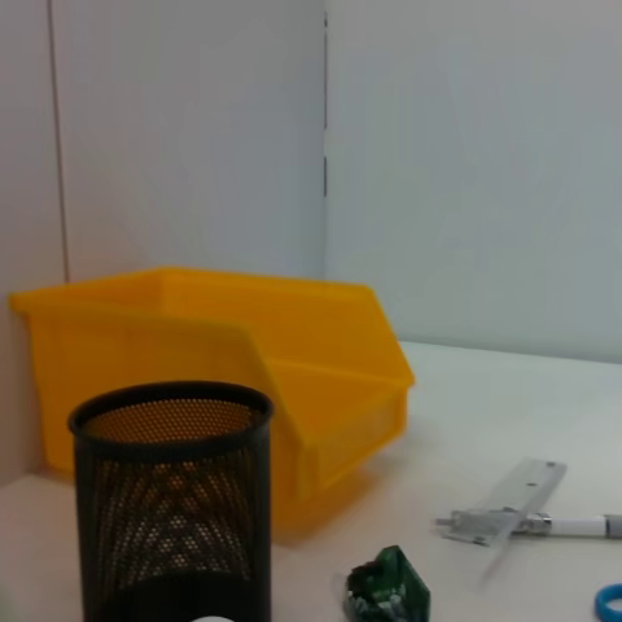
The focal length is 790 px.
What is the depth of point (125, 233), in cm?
57.9
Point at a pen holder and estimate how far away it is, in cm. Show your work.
Position in the image: (171, 454)
Edge pixels: (78, 502), (268, 502)
Span in pixels = 268 − 78 = 190 px
Real span ≈ 7.4 cm
Distance from the camera = focal length × real span / span in pixels = 790 × 7.4 / 190 = 30.8 cm
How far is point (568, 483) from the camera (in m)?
0.505
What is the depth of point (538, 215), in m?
0.802
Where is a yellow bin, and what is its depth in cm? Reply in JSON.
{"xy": [315, 344], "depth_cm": 54.0}
